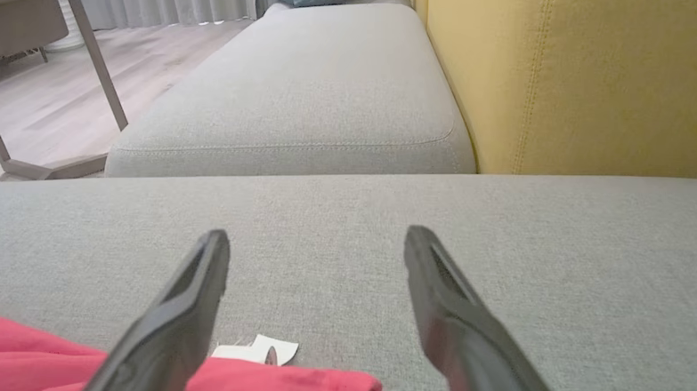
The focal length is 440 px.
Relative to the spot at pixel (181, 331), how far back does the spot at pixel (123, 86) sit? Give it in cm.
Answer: 207.6
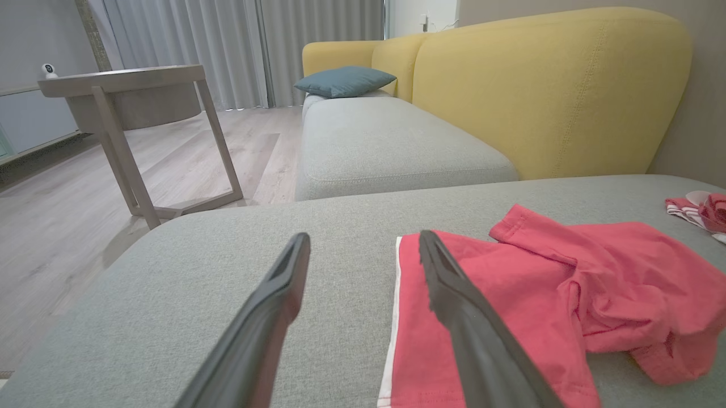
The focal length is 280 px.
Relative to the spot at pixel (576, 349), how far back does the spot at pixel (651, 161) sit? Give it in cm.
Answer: 50.3
